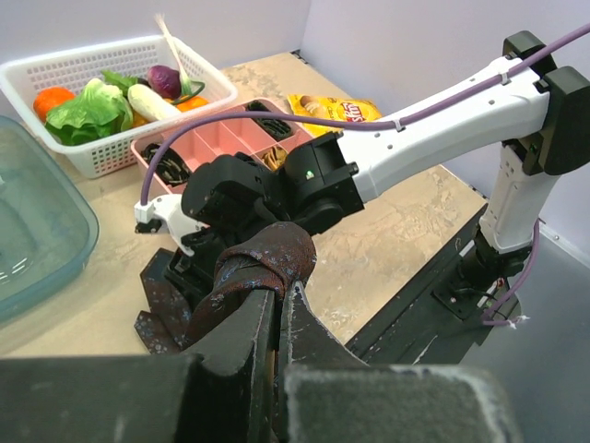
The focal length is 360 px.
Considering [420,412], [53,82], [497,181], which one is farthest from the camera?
[53,82]

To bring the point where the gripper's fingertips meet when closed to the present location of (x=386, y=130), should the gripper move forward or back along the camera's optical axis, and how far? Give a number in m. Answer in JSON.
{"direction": "forward", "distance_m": 0.192}

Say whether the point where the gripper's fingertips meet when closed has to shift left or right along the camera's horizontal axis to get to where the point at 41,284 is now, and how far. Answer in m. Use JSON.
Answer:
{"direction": "left", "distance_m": 0.305}

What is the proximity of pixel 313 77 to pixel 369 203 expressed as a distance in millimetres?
462

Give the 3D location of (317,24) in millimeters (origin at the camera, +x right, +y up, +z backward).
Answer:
(48, 574, -1025)

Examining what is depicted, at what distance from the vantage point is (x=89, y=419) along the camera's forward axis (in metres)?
0.029

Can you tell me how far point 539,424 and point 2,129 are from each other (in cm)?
95.8

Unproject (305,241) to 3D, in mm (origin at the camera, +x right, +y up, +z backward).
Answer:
(2, -7, -152)

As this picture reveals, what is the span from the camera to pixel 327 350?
7.7 cm

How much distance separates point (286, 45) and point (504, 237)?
0.834 metres

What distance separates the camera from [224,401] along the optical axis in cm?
4.7

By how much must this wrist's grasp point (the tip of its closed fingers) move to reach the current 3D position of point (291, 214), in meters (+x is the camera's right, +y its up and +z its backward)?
(-0.001, 0.034, -0.207)

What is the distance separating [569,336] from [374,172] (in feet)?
1.873

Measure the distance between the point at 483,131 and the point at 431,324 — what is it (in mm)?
371

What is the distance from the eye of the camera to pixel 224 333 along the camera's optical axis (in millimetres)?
87

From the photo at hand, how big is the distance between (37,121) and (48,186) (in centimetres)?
10.1

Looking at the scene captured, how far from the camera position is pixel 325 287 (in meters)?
0.603

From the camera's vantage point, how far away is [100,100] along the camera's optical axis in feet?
2.007

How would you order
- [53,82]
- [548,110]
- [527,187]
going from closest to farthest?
1. [548,110]
2. [527,187]
3. [53,82]

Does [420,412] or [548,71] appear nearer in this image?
[420,412]

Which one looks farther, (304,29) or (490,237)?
(304,29)

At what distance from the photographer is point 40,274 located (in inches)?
20.18

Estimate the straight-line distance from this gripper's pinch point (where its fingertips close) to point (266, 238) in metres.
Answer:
0.020

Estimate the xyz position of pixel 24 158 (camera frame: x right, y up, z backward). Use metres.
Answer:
(-0.458, 0.110, -0.588)

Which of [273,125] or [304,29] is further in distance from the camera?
[304,29]

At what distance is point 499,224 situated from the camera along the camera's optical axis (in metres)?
0.509

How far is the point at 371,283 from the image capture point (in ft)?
2.058
